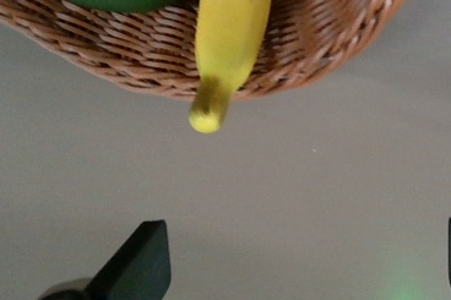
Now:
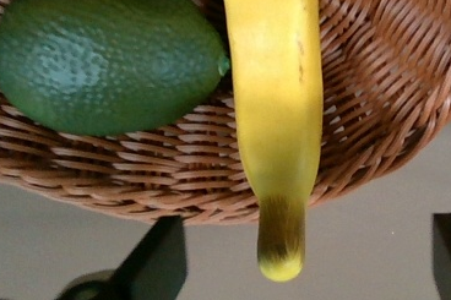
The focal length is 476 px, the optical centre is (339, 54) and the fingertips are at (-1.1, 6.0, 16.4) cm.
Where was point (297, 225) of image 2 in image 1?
[223, 99]
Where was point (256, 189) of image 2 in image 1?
[201, 70]
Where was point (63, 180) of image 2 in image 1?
[60, 37]
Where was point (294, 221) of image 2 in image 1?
[221, 95]
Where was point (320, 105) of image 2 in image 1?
[263, 23]
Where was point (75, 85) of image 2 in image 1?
out of view
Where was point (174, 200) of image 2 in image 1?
[140, 71]
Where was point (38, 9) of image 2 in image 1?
out of view
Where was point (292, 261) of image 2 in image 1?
[212, 119]
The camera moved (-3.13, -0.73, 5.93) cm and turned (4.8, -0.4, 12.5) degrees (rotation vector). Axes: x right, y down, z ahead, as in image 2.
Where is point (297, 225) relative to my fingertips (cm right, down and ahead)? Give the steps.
Match in image 1: (223, 99)
Lens distortion: small
Without the rotation = (223, 99) rotated by (-4.8, 0.4, -12.5) degrees = (242, 163)
Shift in y = 163 - 225 = -62 px
Pixels from centre = 163 - 54 = 109 px
Depth = (focal length · move down - pixels from centre · move ahead) / shift = (476 · (-0.73) - 109 · 5.93) / (-62) = (-347.48 - 646.37) / (-62) = -993.85 / (-62) = 16.0 cm
Right of the camera = (x - centre x) · depth / focal length = (297 - 339) · 16.0 / 476 = -1.4 cm
Down from the camera = (y - centre y) · depth / focal length = (225 - 54) · 16.0 / 476 = 5.7 cm
Offset = (right, down, depth) - fingertips = (-1.4, 5.7, 16.0) - (-1.1, 6.0, 16.4) = (-0.3, -0.3, -0.4) cm
Between the fingers? yes
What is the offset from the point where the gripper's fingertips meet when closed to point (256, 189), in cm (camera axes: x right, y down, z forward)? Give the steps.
Match in image 1: (201, 70)
Lens distortion: small
Without the rotation = (201, 70) rotated by (-4.8, 0.4, -12.5) degrees = (214, 139)
Shift in y = 139 - 189 = -50 px
Pixels from centre = 139 - 54 = 85 px
Depth = (focal length · move down - pixels from centre · move ahead) / shift = (476 · (-0.73) - 85 · 5.93) / (-50) = (-347.48 - 504.05) / (-50) = -851.53 / (-50) = 17.0 cm
Right of the camera = (x - centre x) · depth / focal length = (256 - 339) · 17.0 / 476 = -3.0 cm
Down from the camera = (y - centre y) · depth / focal length = (189 - 54) · 17.0 / 476 = 4.8 cm
Offset = (right, down, depth) - fingertips = (-3.0, 4.8, 17.0) - (-1.1, 6.0, 16.4) = (-1.9, -1.2, 0.6) cm
Between the fingers? maybe
